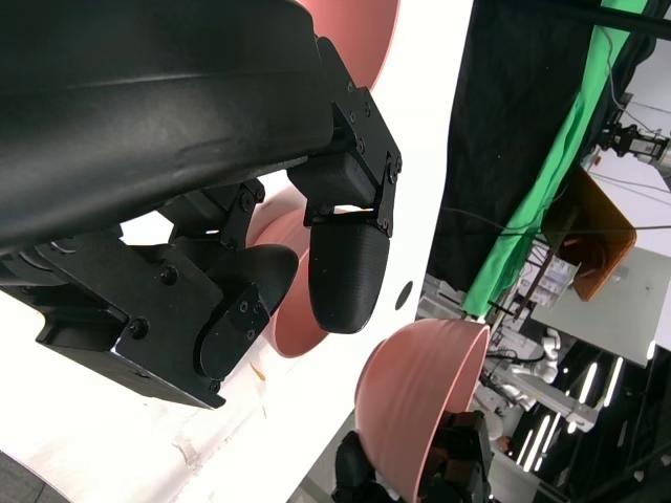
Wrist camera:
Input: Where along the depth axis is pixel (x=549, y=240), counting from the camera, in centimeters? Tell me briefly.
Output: The range from the camera to pixel (x=549, y=240) is 112.6 cm.
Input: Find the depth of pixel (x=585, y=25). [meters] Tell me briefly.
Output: From where the picture was taken, pixel (x=585, y=25) is about 0.665 m away.
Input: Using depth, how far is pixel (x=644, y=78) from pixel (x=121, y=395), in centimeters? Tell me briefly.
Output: The estimated distance from pixel (x=121, y=395) to pixel (x=644, y=78) is 217.2 cm.
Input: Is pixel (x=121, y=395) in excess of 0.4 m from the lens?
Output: no
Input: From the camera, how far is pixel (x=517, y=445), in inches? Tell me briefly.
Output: Pixel (x=517, y=445) has a depth from the camera of 166.5 in.
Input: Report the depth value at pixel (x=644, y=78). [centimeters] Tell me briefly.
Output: From where the picture was taken, pixel (x=644, y=78) is about 171.0 cm away.
